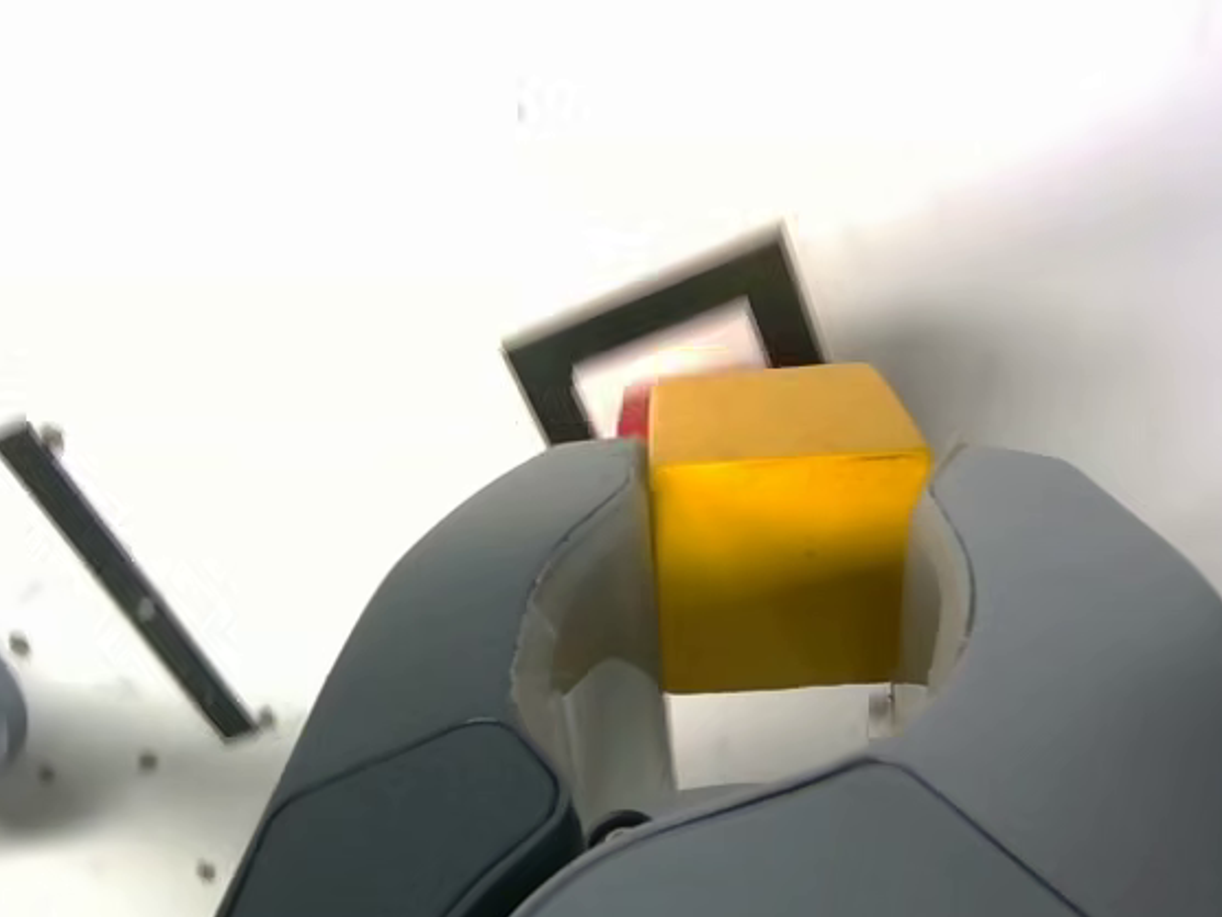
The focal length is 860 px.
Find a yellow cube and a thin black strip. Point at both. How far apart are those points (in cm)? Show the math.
Yellow cube: at (786, 472), depth ~ 11.1 cm
Thin black strip: at (16, 439), depth ~ 30.9 cm
Gap across the image ~ 25.0 cm
Depth gap = 30.9 - 11.1 = 19.8 cm
Total distance = sqrt(gap across the image**2 + depth gap**2) = sqrt(25.0**2 + 19.8**2) = 31.9 cm
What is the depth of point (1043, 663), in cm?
7.3
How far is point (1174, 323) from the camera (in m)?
0.264
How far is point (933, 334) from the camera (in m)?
0.271
